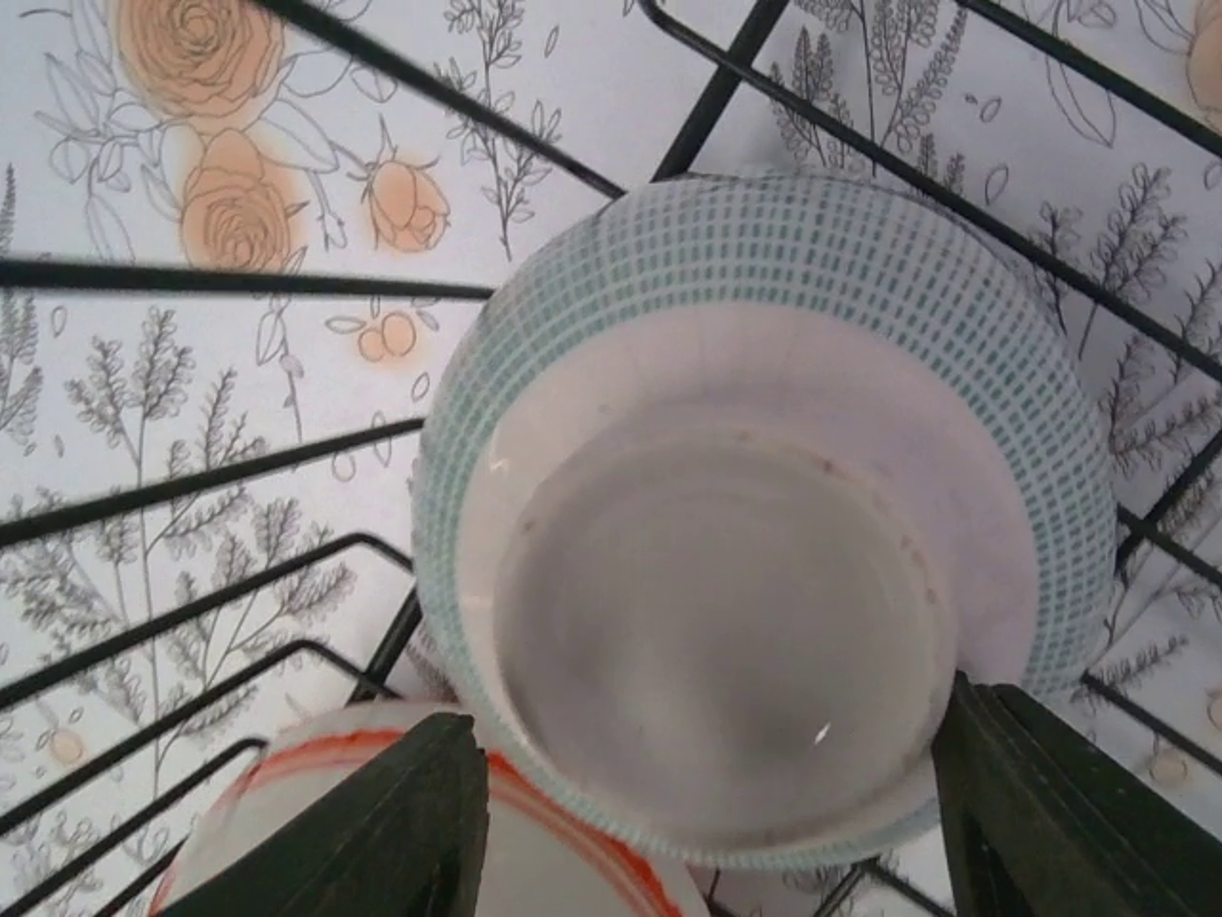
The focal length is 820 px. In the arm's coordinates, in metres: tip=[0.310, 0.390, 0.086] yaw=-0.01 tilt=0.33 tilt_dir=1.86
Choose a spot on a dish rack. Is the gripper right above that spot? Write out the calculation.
Dish rack: pixel (29, 276)
Going straight down, the gripper lands at: (705, 757)
Error right in the image ≈ -0.163 m
Error up in the image ≈ 0.067 m
Image right, in the arm's axes = (cos(yaw), sin(yaw)) = (cos(-0.01), sin(-0.01)) = (1.000, -0.010)
Image up, in the arm's axes = (-sin(yaw), cos(yaw)) = (0.010, 1.000)
Move = error right × image right + error up × image up = -0.163 × (1.000, -0.010) + 0.067 × (0.010, 1.000) = (-0.162, 0.069) m
Goal = tip + move = (0.310, 0.390) + (-0.162, 0.069) = (0.148, 0.459) m
Length of the move = √((-0.162)² + 0.069²) = 0.176 m
Lined up (within 0.02 m)? 0.176 ≥ 0.02, so no
